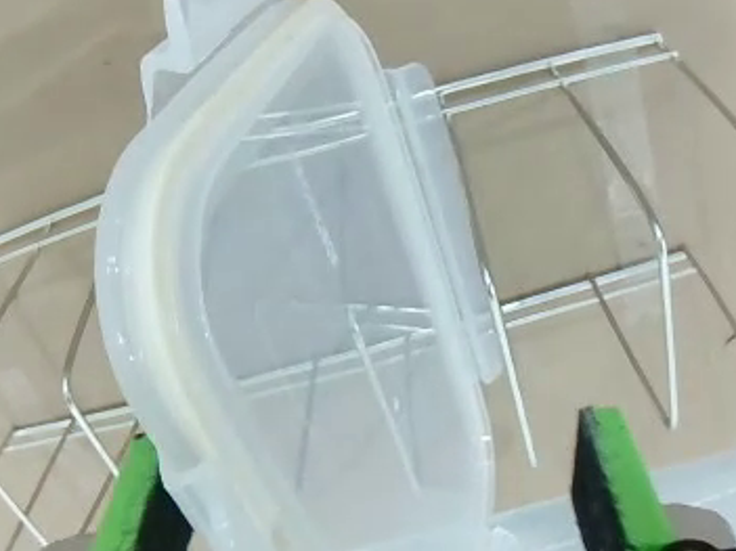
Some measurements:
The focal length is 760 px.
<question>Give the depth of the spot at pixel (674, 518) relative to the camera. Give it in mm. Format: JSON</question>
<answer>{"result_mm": 104}</answer>
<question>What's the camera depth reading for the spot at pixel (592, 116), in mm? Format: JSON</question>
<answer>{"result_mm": 244}</answer>
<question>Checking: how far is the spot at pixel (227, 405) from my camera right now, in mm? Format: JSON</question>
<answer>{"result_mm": 109}</answer>
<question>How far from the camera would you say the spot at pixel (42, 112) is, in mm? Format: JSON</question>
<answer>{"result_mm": 242}</answer>
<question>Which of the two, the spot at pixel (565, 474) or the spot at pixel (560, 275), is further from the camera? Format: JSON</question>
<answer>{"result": "spot at pixel (565, 474)"}</answer>
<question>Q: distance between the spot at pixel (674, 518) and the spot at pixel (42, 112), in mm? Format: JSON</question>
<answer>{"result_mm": 229}</answer>
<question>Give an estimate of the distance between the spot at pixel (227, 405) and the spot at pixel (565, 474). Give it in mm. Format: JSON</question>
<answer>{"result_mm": 261}</answer>
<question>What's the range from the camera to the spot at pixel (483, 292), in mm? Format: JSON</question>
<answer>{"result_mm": 277}</answer>
